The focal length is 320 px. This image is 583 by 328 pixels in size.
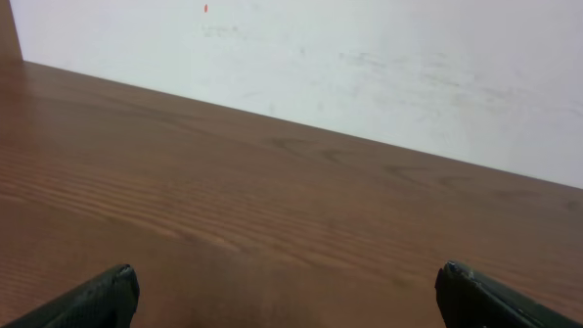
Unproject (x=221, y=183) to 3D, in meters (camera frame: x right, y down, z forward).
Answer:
(-0.091, 0.025, 0.411)

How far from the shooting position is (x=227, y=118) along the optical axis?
1.895 feet

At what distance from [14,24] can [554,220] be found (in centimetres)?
99.5

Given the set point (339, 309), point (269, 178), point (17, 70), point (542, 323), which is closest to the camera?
point (542, 323)

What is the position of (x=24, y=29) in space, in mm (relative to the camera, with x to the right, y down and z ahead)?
(-495, -249, 580)

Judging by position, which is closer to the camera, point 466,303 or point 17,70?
point 466,303

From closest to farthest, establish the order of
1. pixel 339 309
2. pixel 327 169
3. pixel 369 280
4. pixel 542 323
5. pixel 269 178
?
pixel 542 323 → pixel 339 309 → pixel 369 280 → pixel 269 178 → pixel 327 169

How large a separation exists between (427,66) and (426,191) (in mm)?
218

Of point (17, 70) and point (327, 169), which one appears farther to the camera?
point (17, 70)

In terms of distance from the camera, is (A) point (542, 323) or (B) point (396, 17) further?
(B) point (396, 17)

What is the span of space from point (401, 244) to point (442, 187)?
0.191 m

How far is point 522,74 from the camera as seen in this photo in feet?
1.778

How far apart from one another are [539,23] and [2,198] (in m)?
0.757

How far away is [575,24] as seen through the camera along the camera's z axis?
19.77 inches

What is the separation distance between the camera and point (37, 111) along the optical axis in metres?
0.467

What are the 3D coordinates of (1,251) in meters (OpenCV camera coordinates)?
(-0.248, 0.074, 0.266)

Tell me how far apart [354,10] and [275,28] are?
0.439 feet

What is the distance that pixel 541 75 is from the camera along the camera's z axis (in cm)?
54.1

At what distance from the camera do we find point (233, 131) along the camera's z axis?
54.1 centimetres

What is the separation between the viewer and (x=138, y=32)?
56.5cm

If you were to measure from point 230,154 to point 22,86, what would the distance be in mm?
380

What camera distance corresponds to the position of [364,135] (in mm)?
621

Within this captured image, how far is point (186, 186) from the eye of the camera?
39.0 cm
